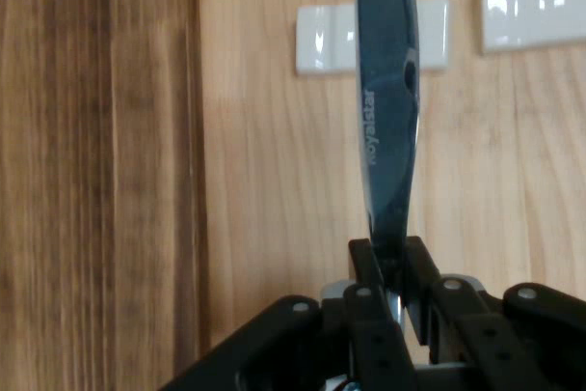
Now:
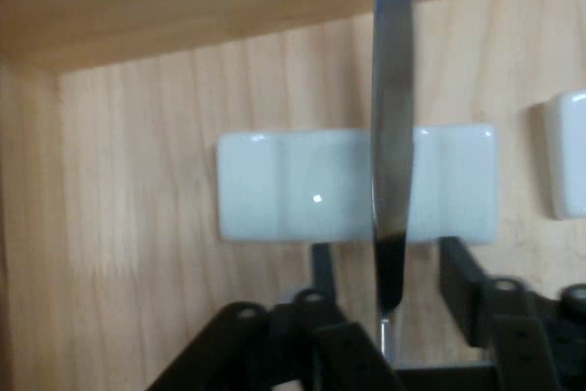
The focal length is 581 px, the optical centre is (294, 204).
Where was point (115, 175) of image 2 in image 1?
[234, 43]
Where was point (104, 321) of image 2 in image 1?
[226, 126]
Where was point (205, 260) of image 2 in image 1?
[285, 89]
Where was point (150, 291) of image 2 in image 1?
[253, 108]
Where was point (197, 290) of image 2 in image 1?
[280, 106]
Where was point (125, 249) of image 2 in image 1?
[239, 85]
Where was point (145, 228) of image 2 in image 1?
[250, 73]
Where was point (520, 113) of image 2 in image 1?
out of view
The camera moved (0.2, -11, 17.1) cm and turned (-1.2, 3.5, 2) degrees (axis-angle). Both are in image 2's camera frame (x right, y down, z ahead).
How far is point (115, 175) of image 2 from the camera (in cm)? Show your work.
Match in image 1: (234, 43)
Lens distortion: small
Without the rotation = (234, 43) rotated by (1.2, -3.5, -2) degrees = (191, 31)
Parallax in y = 31 - 175 = -144 px
Pixels from centre = 31 - 204 = -173 px
Depth = (focal length · move down - pixels from centre · move ahead) / parallax = (581 · (-11) - (-173) · 17.1) / (-144) = (-6391 - (-2958.3)) / (-144) = -3432.7 / (-144) = 23.8 cm
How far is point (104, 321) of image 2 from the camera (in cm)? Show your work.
Match in image 1: (226, 126)
Lens distortion: small
Without the rotation = (226, 126) rotated by (1.2, -3.5, -2) degrees = (187, 116)
Parallax in y = 116 - 321 = -205 px
Pixels from centre = 116 - 204 = -88 px
Depth = (focal length · move down - pixels from centre · move ahead) / parallax = (581 · (-11) - (-88) · 17.1) / (-205) = (-6391 - (-1504.8)) / (-205) = -4886.2 / (-205) = 23.8 cm
